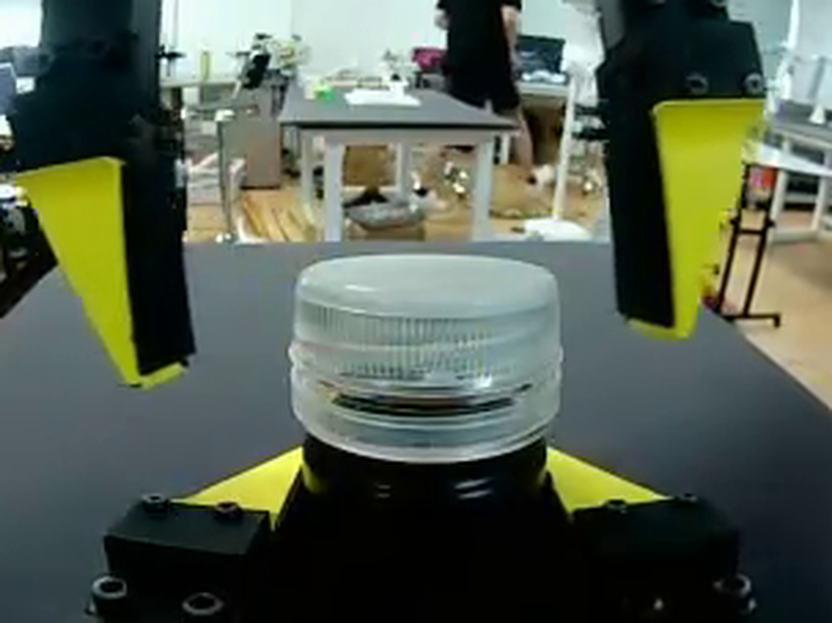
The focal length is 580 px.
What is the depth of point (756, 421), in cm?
35.1
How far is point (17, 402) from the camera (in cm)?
33.1
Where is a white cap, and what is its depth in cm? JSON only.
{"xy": [424, 352], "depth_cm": 7.4}
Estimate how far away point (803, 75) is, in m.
4.05
